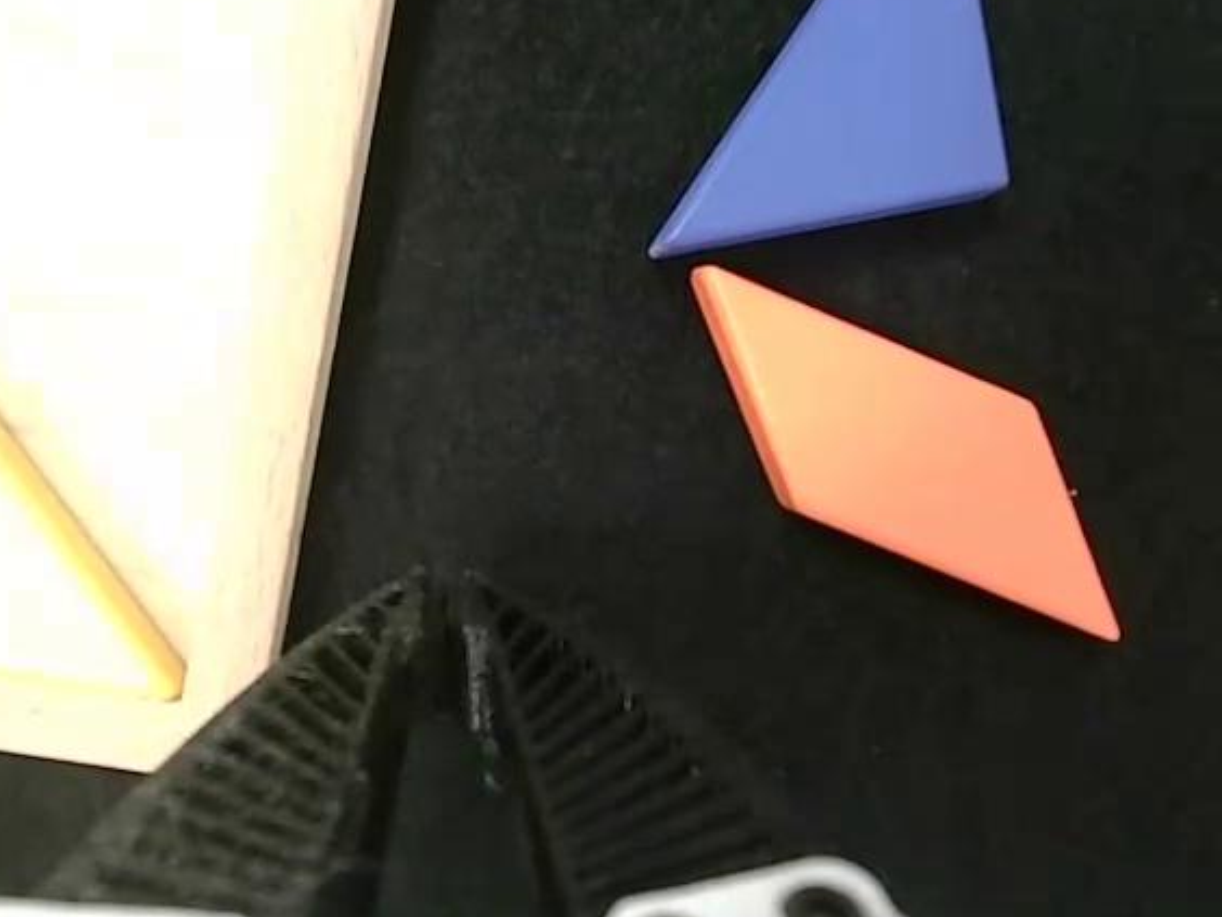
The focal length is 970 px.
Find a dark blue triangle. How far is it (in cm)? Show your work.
Pixel: (863, 115)
Opposite edges: (796, 26), (833, 226)
Apparent span = √((833 − 796)² + (226 − 26)²) = 203 px
Actual span ≈ 2.7 cm
Depth = focal length × actual span ÷ apparent span = 970 × 2.7 ÷ 203 = 12.9 cm
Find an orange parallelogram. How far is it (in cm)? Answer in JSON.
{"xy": [908, 454], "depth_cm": 13.4}
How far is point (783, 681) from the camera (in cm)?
14.2
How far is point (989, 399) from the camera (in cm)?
13.5
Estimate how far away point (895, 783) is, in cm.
14.4
